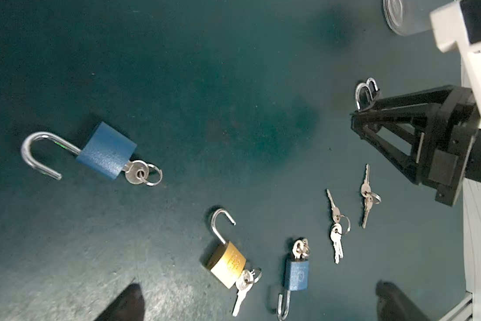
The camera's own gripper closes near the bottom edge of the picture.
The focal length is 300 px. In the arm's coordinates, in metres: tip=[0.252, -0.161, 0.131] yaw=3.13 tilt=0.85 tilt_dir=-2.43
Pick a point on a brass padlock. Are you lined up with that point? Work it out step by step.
Brass padlock: pixel (227, 262)
Going straight down, the gripper lands at: (126, 229)
Offset right in the picture ≈ 0.070 m
Offset up in the picture ≈ -0.033 m
Picture right, in the arm's axes = (cos(yaw), sin(yaw)) = (cos(3.13), sin(3.13)) = (-1.000, 0.012)
Picture up, in the arm's axes = (-sin(yaw), cos(yaw)) = (-0.012, -1.000)
Move = offset right × picture right + offset up × picture up = 0.070 × (-1.000, 0.012) + (-0.033) × (-0.012, -1.000) = (-0.070, 0.034) m
Goal = tip + move = (0.252, -0.161) + (-0.070, 0.034) = (0.182, -0.127) m
Length of the move = √((-0.070)² + 0.034²) = 0.078 m
Lined up (within 0.02 m)? 0.078 ≥ 0.02, so no
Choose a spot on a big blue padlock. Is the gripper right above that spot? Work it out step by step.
Big blue padlock: pixel (107, 151)
Going straight down, the gripper lands at: (126, 229)
Offset right in the picture ≈ -0.016 m
Offset up in the picture ≈ 0.046 m
Picture right, in the arm's axes = (cos(yaw), sin(yaw)) = (cos(3.13), sin(3.13)) = (-1.000, 0.012)
Picture up, in the arm's axes = (-sin(yaw), cos(yaw)) = (-0.012, -1.000)
Move = offset right × picture right + offset up × picture up = -0.016 × (-1.000, 0.012) + 0.046 × (-0.012, -1.000) = (0.015, -0.046) m
Goal = tip + move = (0.252, -0.161) + (0.015, -0.046) = (0.267, -0.207) m
Length of the move = √(0.015² + (-0.046)²) = 0.048 m
Lined up (within 0.02 m)? 0.048 ≥ 0.02, so no
